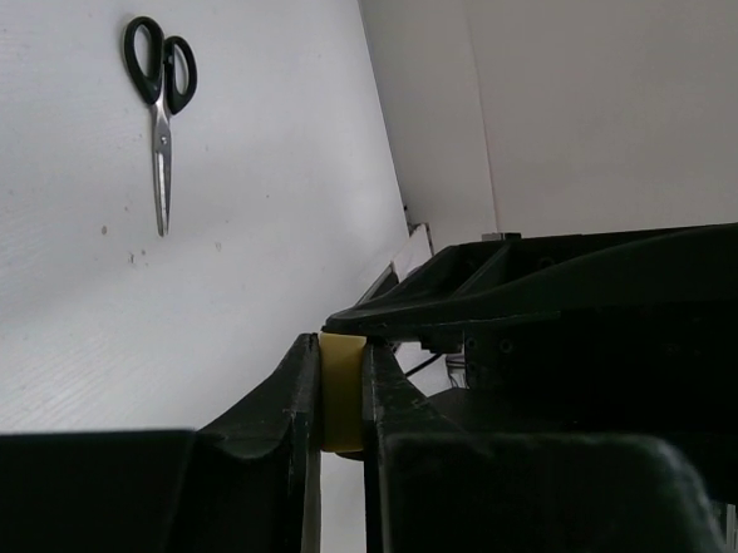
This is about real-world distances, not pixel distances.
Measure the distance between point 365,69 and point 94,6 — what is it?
47.5 cm

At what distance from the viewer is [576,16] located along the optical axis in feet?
2.385

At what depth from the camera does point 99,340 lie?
1.020 feet

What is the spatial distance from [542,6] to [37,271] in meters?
0.756

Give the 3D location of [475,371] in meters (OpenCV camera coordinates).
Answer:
(0.043, 0.038, 0.197)

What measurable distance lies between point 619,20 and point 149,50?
656 mm

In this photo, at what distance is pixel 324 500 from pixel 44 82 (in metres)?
0.315

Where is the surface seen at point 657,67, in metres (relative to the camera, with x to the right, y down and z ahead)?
(0.416, -0.302, 0.712)

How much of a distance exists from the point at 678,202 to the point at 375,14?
56.7 centimetres

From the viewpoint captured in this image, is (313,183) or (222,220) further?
(313,183)

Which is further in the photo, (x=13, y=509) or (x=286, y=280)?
(x=286, y=280)

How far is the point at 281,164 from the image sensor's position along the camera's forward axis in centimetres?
52.0

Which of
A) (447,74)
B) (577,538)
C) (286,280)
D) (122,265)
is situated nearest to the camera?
(577,538)

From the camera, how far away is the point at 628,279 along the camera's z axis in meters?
0.141

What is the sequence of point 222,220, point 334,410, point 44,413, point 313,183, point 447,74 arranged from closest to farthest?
point 334,410, point 44,413, point 222,220, point 313,183, point 447,74

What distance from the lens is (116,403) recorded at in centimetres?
31.7

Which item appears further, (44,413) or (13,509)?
(44,413)

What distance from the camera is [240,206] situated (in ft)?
1.479

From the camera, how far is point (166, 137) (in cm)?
37.3

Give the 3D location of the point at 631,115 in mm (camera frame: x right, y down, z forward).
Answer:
(399, -243, 746)

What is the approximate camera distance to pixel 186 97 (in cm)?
39.2

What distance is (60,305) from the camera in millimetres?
290

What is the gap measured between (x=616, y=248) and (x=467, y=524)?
0.434 feet
